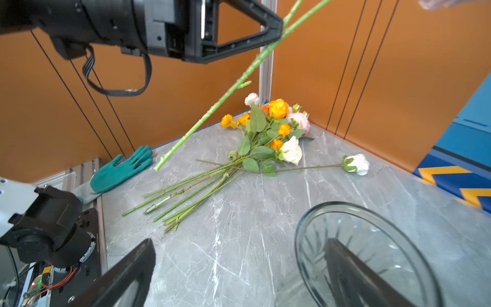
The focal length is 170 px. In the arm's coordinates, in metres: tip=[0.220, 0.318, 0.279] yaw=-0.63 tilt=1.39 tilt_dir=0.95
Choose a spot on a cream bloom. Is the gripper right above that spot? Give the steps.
Cream bloom: at (290, 150)
Spot straight below the gripper: below the picture
Error right in the picture ≈ 0.130 m
Error up in the picture ≈ 0.345 m
Picture right, in the arm's axes = (cos(yaw), sin(yaw)) = (cos(-0.63), sin(-0.63)) = (0.808, -0.589)
Picture up, in the arm's axes = (-sin(yaw), cos(yaw)) = (0.589, 0.808)
Move = error right × picture right + error up × picture up = 0.130 × (0.808, -0.589) + 0.345 × (0.589, 0.808) = (0.308, 0.202) m
Target = tip + move = (0.220, 0.318) + (0.308, 0.202) = (0.528, 0.520) m
Distance to move = √(0.308² + 0.202²) = 0.368 m
Lined up (within 0.02 m)? 0.368 ≥ 0.02, so no
